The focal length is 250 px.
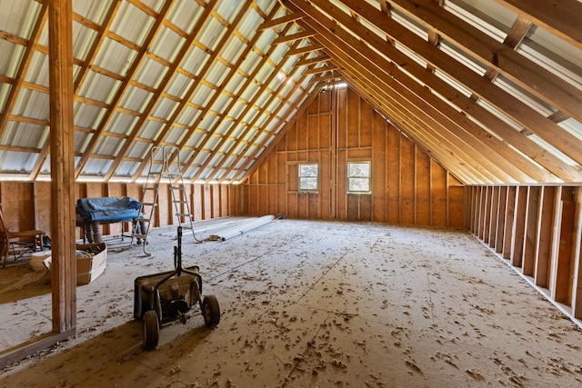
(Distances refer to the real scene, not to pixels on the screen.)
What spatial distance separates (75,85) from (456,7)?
548 cm

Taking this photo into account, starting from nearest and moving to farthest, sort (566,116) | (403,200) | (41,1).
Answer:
(566,116) < (41,1) < (403,200)

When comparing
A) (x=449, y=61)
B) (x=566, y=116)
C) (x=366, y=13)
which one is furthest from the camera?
(x=366, y=13)

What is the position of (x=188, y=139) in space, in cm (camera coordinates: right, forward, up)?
(-278, 666, 148)

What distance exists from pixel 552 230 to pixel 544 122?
2.03m

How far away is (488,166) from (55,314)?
228 inches

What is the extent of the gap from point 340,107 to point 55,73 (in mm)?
8541

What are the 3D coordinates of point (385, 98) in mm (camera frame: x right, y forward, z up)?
(2012, 5238, 2041)

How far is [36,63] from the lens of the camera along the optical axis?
3.86 meters

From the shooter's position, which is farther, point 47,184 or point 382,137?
point 382,137

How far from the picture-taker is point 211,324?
7.29 feet

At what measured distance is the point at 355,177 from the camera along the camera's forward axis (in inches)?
362

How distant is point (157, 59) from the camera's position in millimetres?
4723

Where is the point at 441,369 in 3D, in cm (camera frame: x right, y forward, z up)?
(107, 174, -124)

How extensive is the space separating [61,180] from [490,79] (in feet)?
12.4

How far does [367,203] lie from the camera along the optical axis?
902cm

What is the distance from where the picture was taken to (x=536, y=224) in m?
3.56

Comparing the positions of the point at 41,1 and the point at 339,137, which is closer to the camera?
the point at 41,1

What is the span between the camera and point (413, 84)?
321cm

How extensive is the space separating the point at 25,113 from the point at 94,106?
0.99 m

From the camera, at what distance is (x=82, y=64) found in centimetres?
410

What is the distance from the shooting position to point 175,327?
224cm

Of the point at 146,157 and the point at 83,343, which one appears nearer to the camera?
the point at 83,343
